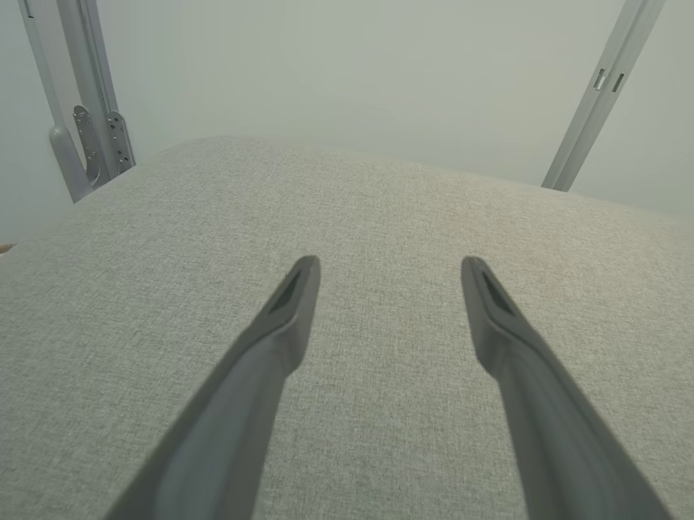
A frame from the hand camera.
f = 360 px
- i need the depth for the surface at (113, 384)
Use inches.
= 7.5
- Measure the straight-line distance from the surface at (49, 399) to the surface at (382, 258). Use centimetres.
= 21.2
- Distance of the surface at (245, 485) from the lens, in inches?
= 2.5
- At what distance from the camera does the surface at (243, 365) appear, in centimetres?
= 7.3
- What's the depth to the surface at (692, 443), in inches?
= 7.1
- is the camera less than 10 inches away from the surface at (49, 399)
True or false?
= True.
